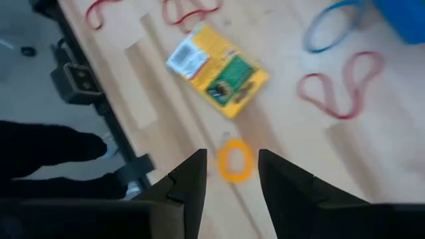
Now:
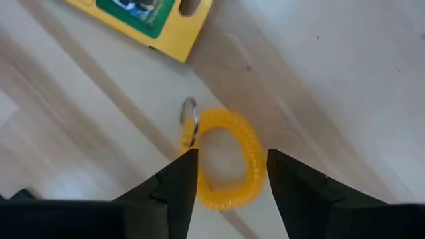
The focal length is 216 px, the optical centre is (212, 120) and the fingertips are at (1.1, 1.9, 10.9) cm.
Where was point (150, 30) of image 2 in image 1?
[222, 104]
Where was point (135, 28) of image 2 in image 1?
[217, 102]
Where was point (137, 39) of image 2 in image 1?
[215, 107]
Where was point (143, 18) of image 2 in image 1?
[221, 99]
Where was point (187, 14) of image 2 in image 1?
[238, 103]
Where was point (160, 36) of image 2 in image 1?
[226, 107]
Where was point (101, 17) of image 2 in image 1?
[205, 97]
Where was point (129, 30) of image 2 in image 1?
[214, 103]
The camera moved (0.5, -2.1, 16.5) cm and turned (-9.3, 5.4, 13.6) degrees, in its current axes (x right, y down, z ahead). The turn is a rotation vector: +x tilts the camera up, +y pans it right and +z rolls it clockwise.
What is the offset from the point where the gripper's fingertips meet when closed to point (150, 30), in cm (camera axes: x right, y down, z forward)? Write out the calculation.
Match in image 1: (222, 104)
Lens distortion: small
With the camera's turn undone = (222, 104) rotated by (9.3, -5.4, -13.6) degrees = (193, 69)
Disparity in x = 193 − 150 = 43 px
Pixels from centre = 193 − 212 = -19 px
Depth = (focal length × move right − pixels from centre × move ahead) ÷ disparity = (216 × 0.5 − (-19) × 16.5) ÷ 43 = (108 − (-313.5)) ÷ 43 = 421.5 ÷ 43 = 9.8 cm
Right of the camera = (x − centre x) × depth ÷ focal length = (150 − 212) × 9.8 ÷ 216 = -2.8 cm
Down from the camera = (y − centre y) × depth ÷ focal length = (30 − 120) × 9.8 ÷ 216 = -4.1 cm
Offset = (right, down, depth) − fingertips = (-2.8, -4.1, 9.8) − (1.1, 1.9, 10.9) = (-3.9, -6.0, -1.1) cm
Would closing now pinch that exact spot? no
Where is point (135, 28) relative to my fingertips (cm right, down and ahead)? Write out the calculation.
Match in image 1: (217, 102)
Lens distortion: small
With the camera's turn undone = (217, 102) rotated by (9.3, -5.4, -13.6) degrees = (188, 68)
Disparity in x = 188 − 135 = 53 px
Pixels from centre = 188 − 212 = -24 px
Depth = (focal length × move right − pixels from centre × move ahead) ÷ disparity = (216 × 0.5 − (-24) × 16.5) ÷ 53 = (108 − (-396)) ÷ 53 = 504 ÷ 53 = 9.5 cm
Right of the camera = (x − centre x) × depth ÷ focal length = (135 − 212) × 9.5 ÷ 216 = -3.4 cm
Down from the camera = (y − centre y) × depth ÷ focal length = (28 − 120) × 9.5 ÷ 216 = -4.0 cm
Offset = (right, down, depth) − fingertips = (-3.4, -4.0, 9.5) − (1.1, 1.9, 10.9) = (-4.5, -5.9, -1.4) cm
Would closing now pinch that exact spot? no
